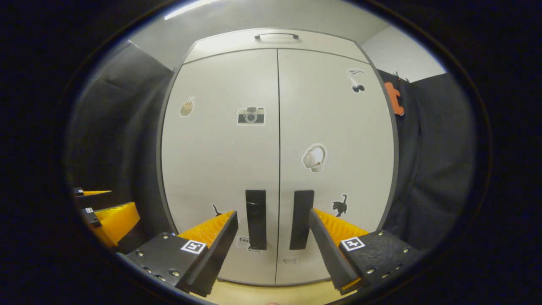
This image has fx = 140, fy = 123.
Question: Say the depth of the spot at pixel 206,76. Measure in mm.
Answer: 210

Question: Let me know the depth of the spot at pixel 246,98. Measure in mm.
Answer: 210

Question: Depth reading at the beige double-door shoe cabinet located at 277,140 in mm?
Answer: 210

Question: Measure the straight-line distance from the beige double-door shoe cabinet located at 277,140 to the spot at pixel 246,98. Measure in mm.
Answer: 98

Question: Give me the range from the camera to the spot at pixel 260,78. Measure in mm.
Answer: 208

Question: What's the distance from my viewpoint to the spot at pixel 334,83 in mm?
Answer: 204

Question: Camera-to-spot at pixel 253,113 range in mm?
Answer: 210

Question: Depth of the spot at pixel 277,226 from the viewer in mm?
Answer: 211

